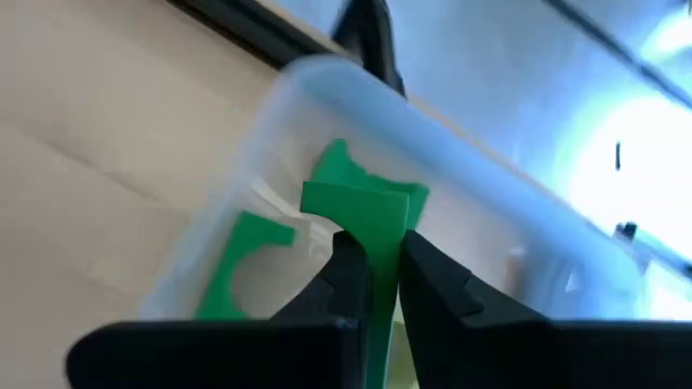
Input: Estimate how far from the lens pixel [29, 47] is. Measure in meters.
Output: 0.178 meters
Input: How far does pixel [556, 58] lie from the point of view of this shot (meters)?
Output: 1.306 meters
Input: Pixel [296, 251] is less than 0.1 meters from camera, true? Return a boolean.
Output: False
